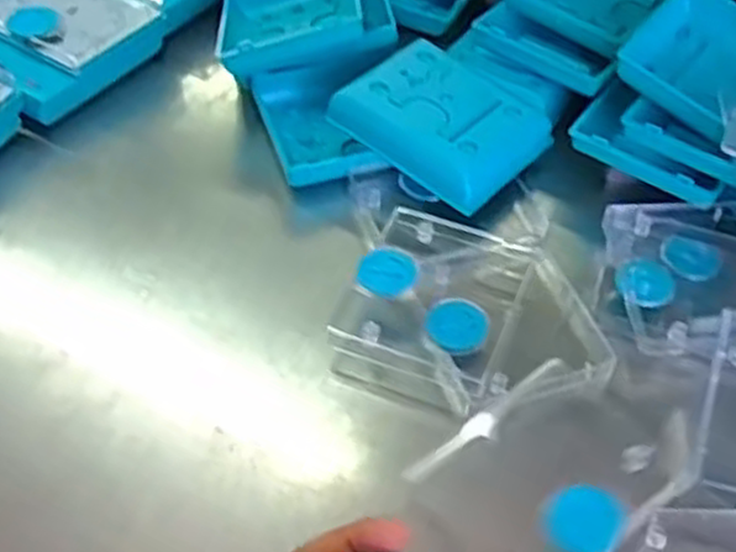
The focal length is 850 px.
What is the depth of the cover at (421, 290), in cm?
45.7
